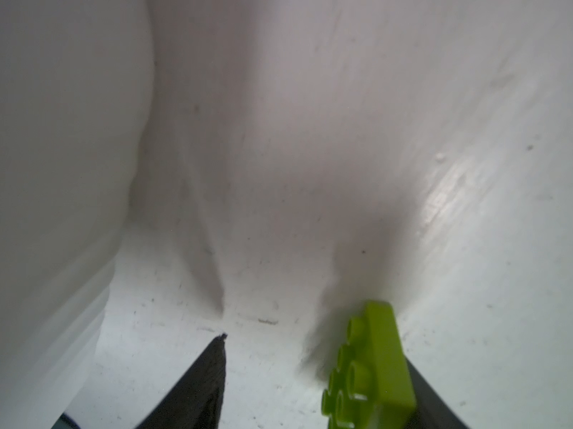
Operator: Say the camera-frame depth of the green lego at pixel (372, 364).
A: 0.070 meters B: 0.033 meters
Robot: A
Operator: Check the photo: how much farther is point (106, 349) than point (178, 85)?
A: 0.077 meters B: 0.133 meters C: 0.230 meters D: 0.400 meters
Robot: A
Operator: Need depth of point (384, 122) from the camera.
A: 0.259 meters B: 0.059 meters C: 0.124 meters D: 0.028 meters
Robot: B
